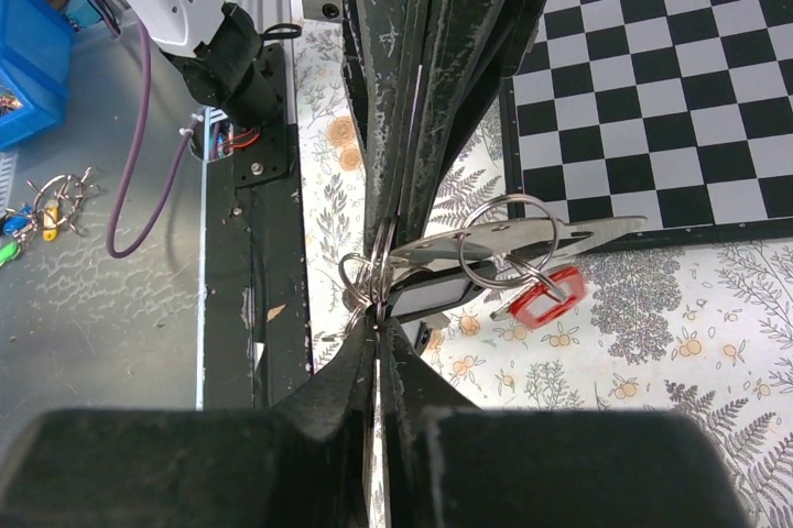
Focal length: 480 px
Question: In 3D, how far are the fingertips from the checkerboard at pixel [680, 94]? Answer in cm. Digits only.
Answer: 41.4

